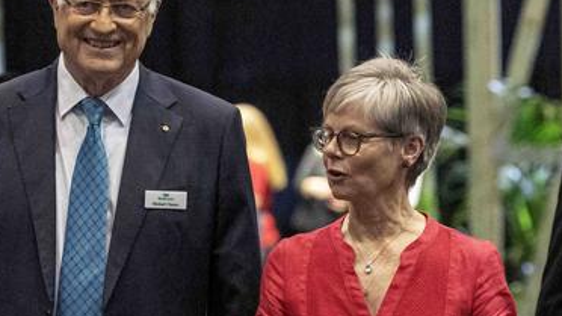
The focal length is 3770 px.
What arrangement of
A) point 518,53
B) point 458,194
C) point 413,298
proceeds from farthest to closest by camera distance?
1. point 458,194
2. point 518,53
3. point 413,298

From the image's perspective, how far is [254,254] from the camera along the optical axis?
7.01 meters

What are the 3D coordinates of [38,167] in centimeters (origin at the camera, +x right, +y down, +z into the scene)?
(-44, 2, 690)

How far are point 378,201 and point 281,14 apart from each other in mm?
17891

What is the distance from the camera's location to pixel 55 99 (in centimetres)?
705

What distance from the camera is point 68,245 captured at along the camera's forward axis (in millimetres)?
6798

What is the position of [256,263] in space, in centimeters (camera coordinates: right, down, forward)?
(-5, 20, 702)

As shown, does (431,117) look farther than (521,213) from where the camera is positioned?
No

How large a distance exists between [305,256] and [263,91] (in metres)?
18.2

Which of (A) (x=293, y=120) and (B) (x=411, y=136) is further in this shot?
(A) (x=293, y=120)

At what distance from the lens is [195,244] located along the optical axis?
6915mm

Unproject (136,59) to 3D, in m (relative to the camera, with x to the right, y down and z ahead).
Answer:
(-0.27, -0.18, 7.07)

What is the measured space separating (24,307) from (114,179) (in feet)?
0.97

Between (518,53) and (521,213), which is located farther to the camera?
(521,213)

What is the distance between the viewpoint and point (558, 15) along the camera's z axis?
23.7 m

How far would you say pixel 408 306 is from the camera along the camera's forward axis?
22.1ft

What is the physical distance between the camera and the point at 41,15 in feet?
79.3

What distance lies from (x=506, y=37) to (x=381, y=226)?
17520mm

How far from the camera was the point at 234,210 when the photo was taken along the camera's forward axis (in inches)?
275

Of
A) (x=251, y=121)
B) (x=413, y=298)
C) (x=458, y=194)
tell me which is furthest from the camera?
(x=458, y=194)

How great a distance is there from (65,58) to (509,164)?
9092 millimetres

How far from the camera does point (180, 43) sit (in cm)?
2476

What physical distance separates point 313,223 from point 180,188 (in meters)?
10.1
